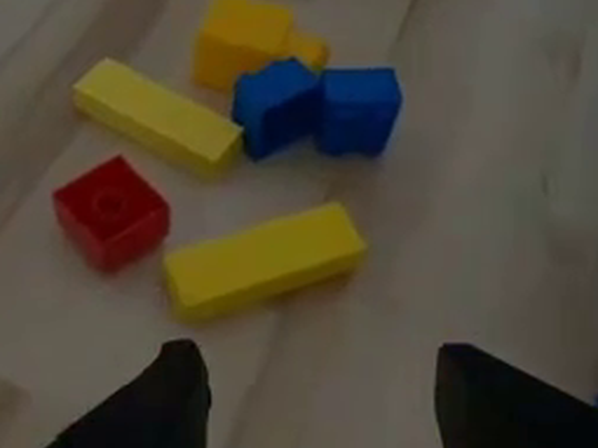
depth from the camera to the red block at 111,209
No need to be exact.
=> ~0.28 m.
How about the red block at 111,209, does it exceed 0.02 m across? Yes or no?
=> Yes.
